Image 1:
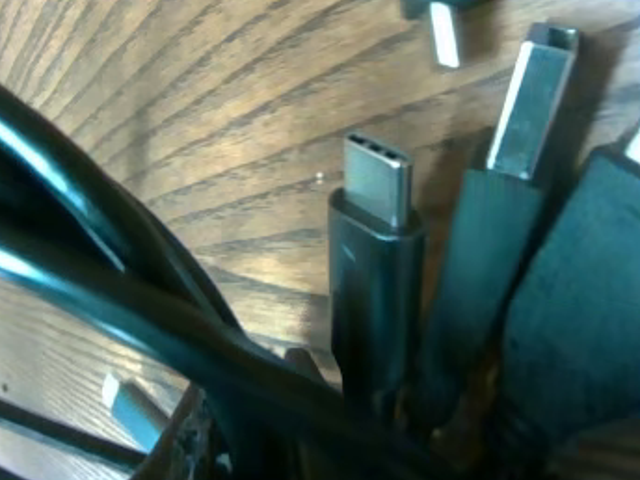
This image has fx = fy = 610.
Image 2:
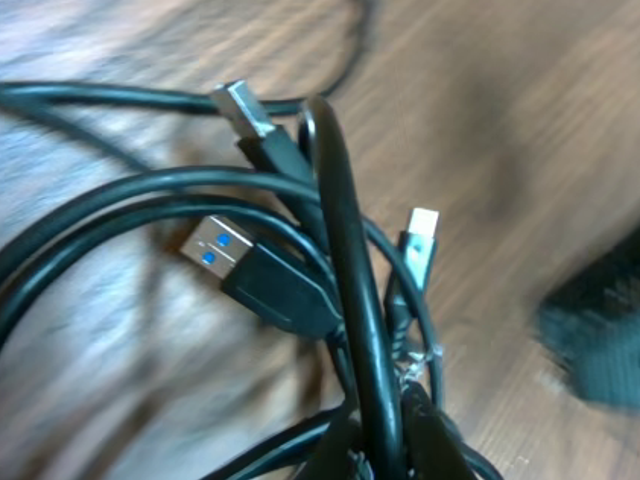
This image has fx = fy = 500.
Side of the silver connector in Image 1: right.
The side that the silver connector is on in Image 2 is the left.
